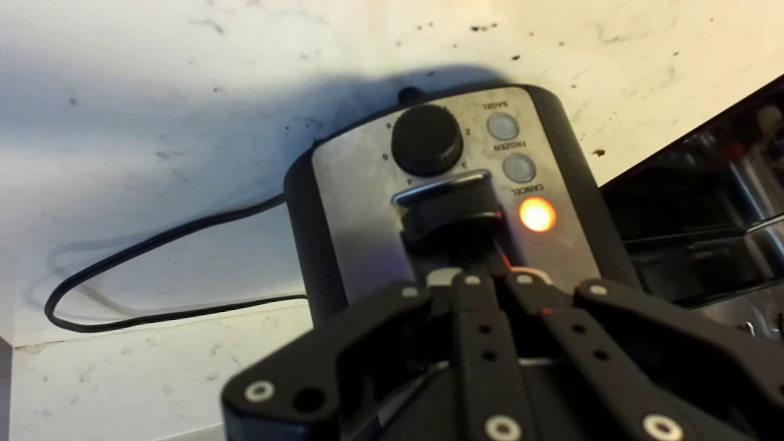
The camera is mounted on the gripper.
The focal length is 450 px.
> If every pixel's x were replaced by width minus x, which side would the cancel button at x=536, y=215 land on, left or right?
Options: left | right
left
> Gust hitting the cancel button at x=536, y=215 on its outward-facing side: would it move left or right in the photo?
Options: left | right
left
